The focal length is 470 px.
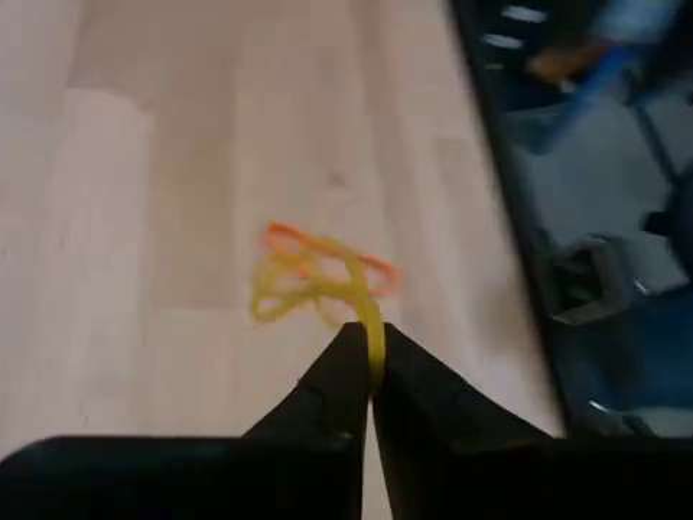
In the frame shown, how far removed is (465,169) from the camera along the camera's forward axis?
1.115ft

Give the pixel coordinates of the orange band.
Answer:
(325, 253)

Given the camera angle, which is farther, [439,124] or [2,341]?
[439,124]

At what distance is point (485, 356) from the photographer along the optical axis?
276 millimetres

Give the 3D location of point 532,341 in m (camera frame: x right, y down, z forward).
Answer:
(0.115, 0.051, 0.293)

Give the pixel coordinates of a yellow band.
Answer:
[325, 293]

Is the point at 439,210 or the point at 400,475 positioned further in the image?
the point at 439,210

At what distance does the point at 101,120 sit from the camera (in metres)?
0.256

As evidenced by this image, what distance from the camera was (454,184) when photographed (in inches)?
12.96

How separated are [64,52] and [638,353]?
371 millimetres

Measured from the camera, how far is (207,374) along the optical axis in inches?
8.57

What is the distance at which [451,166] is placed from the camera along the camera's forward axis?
0.335 m

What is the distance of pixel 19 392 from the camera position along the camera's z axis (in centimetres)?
18.8

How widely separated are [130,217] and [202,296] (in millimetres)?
57

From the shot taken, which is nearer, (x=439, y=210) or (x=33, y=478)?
(x=33, y=478)

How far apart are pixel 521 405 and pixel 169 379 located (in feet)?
0.636

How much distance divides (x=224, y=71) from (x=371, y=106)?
0.341 ft

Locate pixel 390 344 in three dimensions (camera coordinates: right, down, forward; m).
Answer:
(0.009, 0.017, 0.092)

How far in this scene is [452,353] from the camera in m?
0.269
